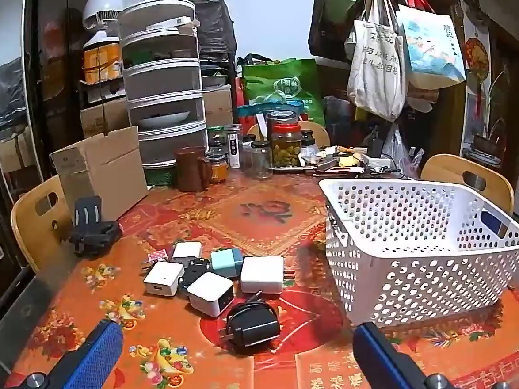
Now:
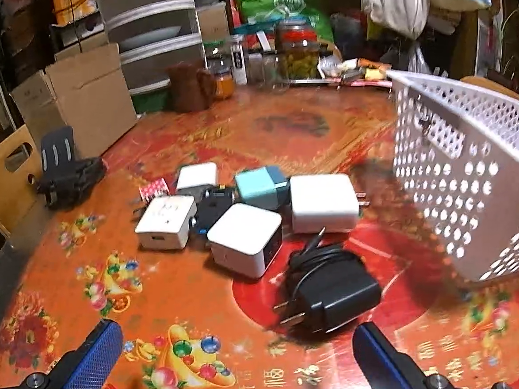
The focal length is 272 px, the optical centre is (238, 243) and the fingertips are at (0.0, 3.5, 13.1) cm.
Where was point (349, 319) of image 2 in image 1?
[259, 341]
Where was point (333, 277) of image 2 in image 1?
[252, 317]
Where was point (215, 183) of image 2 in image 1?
[198, 256]
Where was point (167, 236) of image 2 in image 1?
[164, 287]
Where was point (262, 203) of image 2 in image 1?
[225, 273]
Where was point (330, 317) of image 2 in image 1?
[245, 337]
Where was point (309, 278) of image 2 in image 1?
[237, 316]
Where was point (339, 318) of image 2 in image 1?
[252, 339]
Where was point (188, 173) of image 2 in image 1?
[181, 247]
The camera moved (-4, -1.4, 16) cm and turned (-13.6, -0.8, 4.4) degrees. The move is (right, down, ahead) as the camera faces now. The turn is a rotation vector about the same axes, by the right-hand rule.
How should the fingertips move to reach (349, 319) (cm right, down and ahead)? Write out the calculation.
Same point in image 1: (259, 341)
Lens distortion: too large to triangulate
Estimated depth ~ 17.2 cm
Right of the camera ~ 7.7 cm
Down from the camera ~ 5.3 cm
Offset = (right, down, depth) - fingertips = (7.7, 5.3, 17.2) - (0.0, 3.5, 13.1) = (7.7, 1.8, 4.1) cm
Between the fingers? no
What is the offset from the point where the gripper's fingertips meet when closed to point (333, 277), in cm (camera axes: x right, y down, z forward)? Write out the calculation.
Same point in image 1: (252, 317)
Lens distortion: small
With the camera's turn undone = (252, 317) rotated by (13.6, 0.8, -4.4) degrees = (258, 249)
Disparity in x = 258 - 333 = -75 px
Pixels from centre = 258 - 238 = 20 px
Depth = (focal length * move right - pixels from centre * move ahead) / disparity = (272 * (-4) - 20 * 16) / (-75) = (-1088 - 320) / (-75) = -1408 / (-75) = 18.8 cm
Right of the camera ~ 6.9 cm
Down from the camera ~ 2.5 cm
Offset = (right, down, depth) - fingertips = (6.9, 2.5, 18.8) - (0.0, 3.5, 13.1) = (6.9, -1.0, 5.7) cm
Between the fingers? no
